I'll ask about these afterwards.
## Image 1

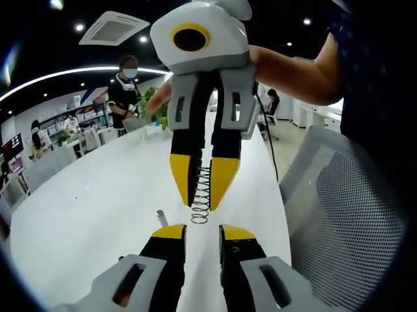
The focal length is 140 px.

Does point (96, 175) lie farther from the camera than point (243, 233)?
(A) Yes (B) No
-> (A) Yes
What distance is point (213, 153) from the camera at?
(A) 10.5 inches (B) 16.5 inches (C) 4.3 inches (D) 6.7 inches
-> (C) 4.3 inches
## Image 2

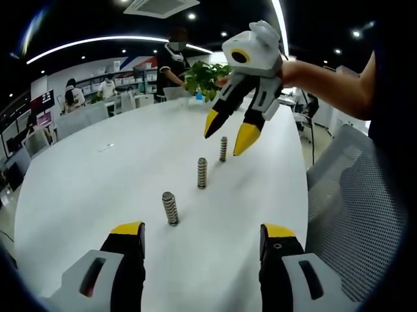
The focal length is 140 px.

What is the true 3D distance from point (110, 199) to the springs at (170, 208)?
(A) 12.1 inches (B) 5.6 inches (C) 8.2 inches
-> (B) 5.6 inches
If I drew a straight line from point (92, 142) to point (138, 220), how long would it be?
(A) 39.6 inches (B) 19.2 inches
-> (B) 19.2 inches
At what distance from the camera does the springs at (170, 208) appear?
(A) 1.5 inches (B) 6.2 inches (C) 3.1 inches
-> (B) 6.2 inches
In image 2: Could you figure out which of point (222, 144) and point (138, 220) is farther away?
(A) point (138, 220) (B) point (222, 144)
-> (B) point (222, 144)
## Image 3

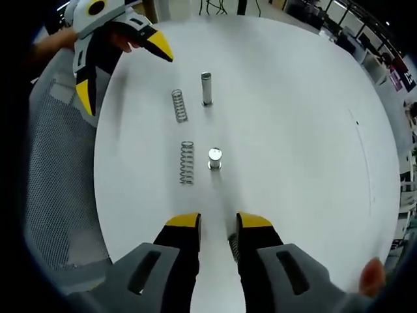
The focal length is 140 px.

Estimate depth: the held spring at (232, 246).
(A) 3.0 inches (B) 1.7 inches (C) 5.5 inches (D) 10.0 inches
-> (C) 5.5 inches
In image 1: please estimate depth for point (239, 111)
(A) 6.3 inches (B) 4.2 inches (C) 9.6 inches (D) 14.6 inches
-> (B) 4.2 inches
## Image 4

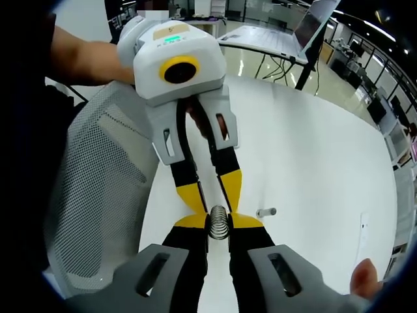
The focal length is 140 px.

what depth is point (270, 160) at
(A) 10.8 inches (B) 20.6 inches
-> (A) 10.8 inches
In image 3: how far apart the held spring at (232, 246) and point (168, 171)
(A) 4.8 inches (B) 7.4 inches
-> (A) 4.8 inches
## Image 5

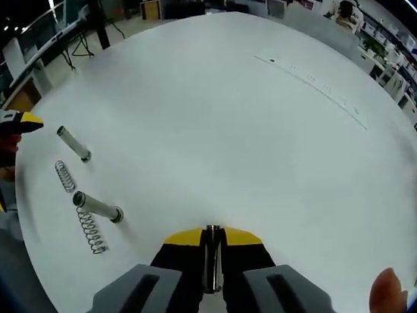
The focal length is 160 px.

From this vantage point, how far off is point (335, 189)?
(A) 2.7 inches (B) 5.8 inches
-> (B) 5.8 inches
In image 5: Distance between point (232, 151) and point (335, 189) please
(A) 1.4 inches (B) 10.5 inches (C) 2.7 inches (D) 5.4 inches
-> (D) 5.4 inches
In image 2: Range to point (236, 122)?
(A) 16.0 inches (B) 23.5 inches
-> (B) 23.5 inches
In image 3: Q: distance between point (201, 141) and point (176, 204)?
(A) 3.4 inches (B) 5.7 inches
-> (A) 3.4 inches
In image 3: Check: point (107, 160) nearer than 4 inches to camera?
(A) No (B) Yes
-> (A) No
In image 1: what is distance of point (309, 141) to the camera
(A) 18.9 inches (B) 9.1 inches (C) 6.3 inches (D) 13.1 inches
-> (B) 9.1 inches
